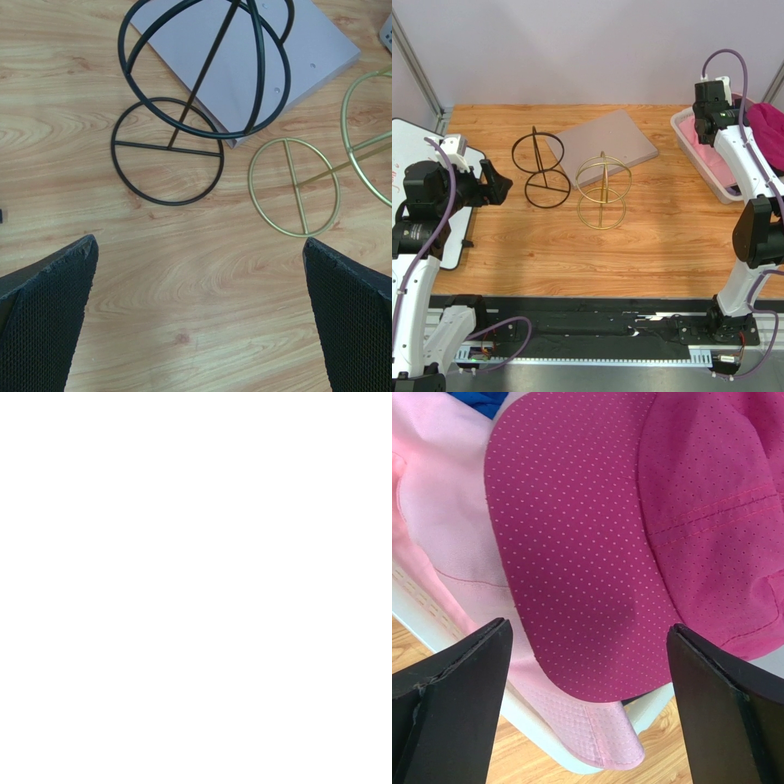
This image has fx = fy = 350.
side offset the pink hat at (435, 498) = left: 7 centimeters
end effector to the pink hat at (435, 498) axial = 6 centimeters
